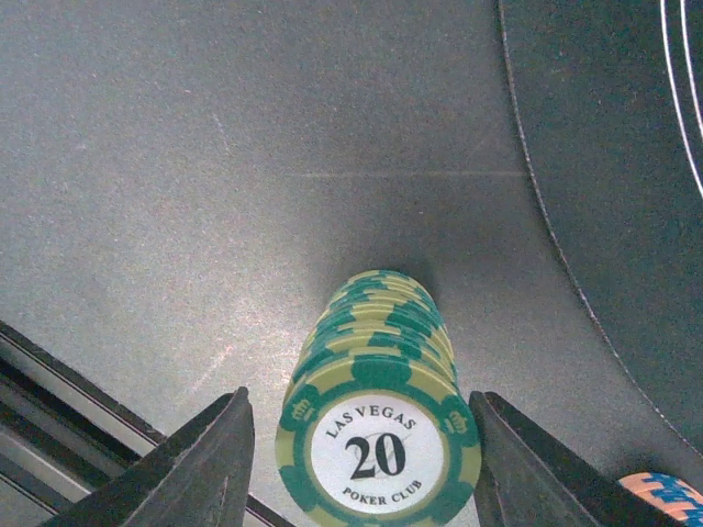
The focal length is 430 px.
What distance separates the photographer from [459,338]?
5.83 inches

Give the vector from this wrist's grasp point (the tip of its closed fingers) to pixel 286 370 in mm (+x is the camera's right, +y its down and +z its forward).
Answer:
(-25, 5, 59)

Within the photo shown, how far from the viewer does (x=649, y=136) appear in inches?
5.13

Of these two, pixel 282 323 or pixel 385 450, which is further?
pixel 282 323

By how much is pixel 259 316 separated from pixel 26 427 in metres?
0.107

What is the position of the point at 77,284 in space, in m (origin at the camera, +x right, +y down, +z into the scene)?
(-0.098, 0.007, 0.155)

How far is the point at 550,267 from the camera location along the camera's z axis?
14.1cm

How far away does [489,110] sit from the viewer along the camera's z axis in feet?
0.440

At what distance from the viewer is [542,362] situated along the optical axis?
147 mm

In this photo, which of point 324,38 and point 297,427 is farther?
point 324,38

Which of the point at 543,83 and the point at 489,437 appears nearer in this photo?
the point at 489,437

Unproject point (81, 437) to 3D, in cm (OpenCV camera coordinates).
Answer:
(-10.5, 6.9, 16.9)

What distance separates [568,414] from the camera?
0.492 ft

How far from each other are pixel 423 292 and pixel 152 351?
0.331 feet

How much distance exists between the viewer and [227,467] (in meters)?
0.079

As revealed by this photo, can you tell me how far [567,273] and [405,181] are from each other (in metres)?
0.062

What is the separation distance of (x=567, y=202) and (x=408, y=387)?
9.2cm

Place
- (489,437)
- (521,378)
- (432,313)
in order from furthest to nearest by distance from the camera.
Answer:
(521,378)
(432,313)
(489,437)

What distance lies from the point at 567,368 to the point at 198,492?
12.8 cm

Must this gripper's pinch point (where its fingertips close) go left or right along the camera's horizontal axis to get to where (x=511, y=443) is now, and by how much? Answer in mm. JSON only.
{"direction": "right", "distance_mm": 24}

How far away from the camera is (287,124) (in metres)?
0.139

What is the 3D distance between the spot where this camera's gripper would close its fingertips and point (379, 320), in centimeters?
2.2

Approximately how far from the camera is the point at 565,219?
137mm

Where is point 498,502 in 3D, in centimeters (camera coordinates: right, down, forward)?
(2.8, 4.4, 7.8)

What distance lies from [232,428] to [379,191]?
88mm

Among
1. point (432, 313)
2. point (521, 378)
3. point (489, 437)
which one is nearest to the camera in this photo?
point (489, 437)

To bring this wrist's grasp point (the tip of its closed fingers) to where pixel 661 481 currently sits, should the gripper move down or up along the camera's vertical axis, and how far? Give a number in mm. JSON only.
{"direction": "down", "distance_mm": 41}
